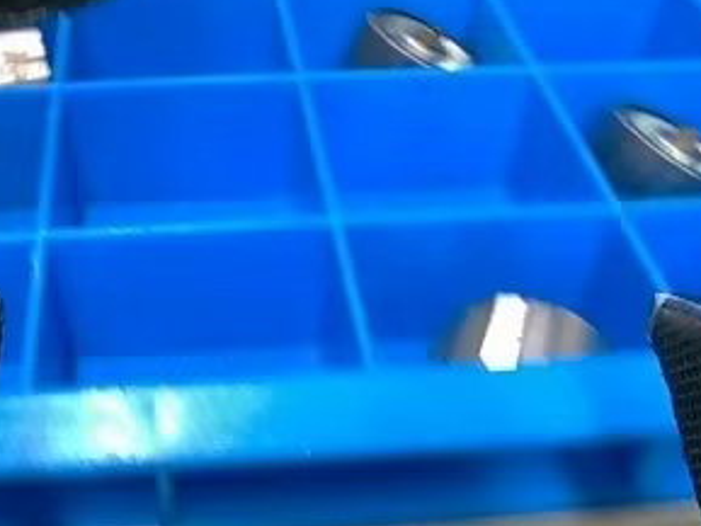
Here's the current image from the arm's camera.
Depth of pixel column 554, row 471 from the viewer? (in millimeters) 135
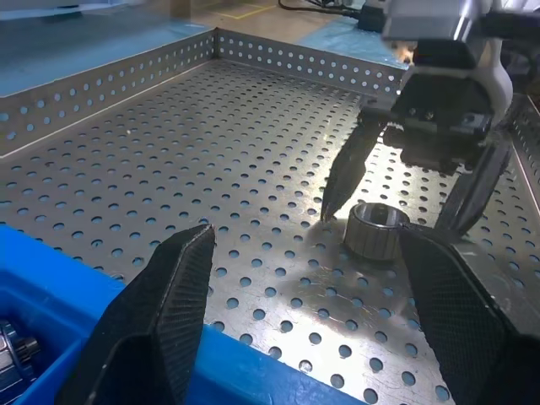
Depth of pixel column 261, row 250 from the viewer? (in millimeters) 206
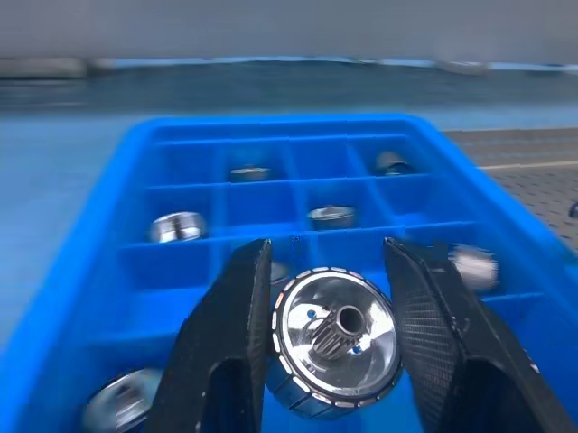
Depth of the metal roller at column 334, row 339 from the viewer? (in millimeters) 90
